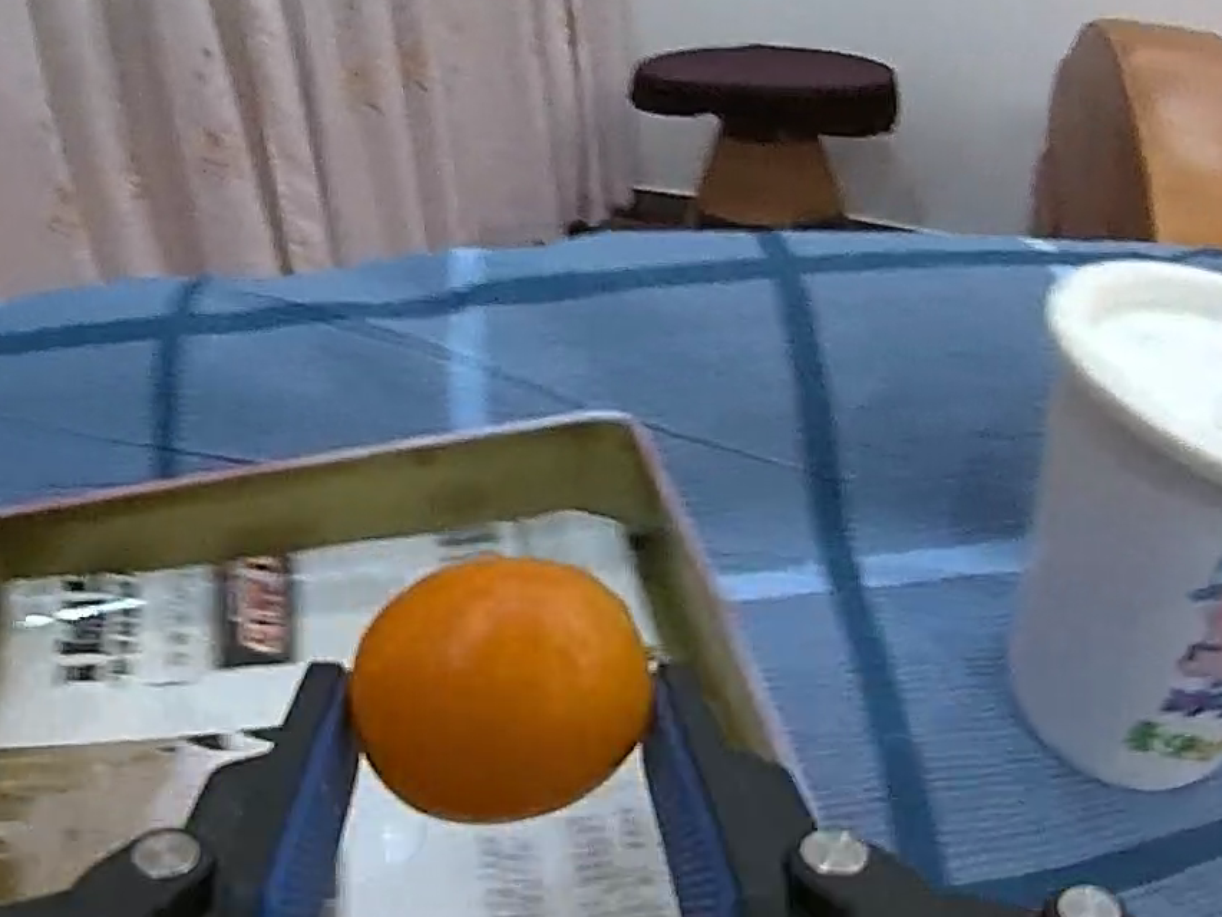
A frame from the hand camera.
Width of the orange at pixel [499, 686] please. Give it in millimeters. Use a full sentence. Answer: To grasp the orange at pixel [499, 686], the gripper must open about 38 millimeters.
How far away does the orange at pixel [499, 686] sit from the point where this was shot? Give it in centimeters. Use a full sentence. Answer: From the lens, the orange at pixel [499, 686] is about 10.3 centimeters away.
